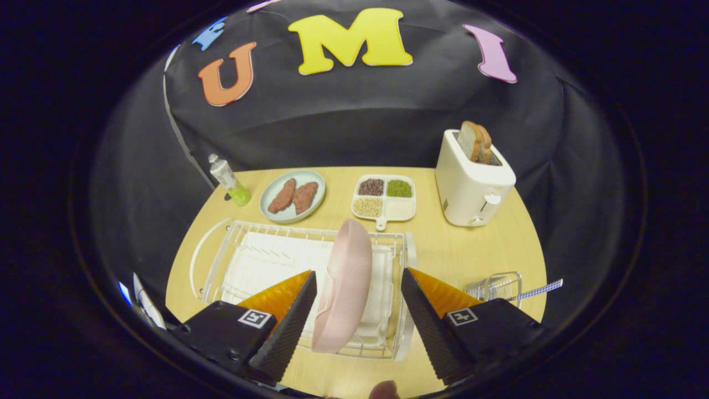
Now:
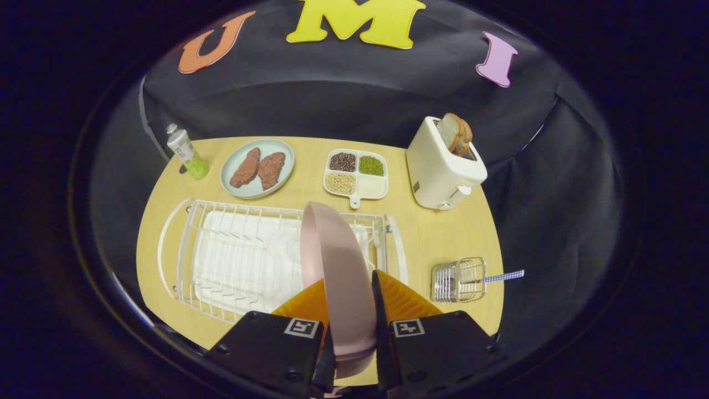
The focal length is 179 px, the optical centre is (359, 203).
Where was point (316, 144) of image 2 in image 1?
[346, 173]
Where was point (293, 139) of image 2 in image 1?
[326, 169]
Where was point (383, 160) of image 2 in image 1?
[411, 182]
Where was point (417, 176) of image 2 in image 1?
[446, 194]
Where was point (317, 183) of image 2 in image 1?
[346, 208]
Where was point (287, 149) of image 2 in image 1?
[319, 179]
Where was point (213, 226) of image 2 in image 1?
[249, 244]
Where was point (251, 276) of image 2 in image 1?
hidden
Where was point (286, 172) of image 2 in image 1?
[317, 198]
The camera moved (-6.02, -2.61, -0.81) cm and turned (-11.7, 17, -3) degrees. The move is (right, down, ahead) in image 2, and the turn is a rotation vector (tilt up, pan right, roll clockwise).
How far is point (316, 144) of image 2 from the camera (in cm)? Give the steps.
Same point in image 1: (346, 173)
Lens distortion: too large to triangulate
Depth ≈ 53.3 cm
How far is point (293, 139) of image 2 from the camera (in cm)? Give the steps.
Same point in image 1: (326, 169)
Lens distortion: too large to triangulate
Depth ≈ 53.4 cm
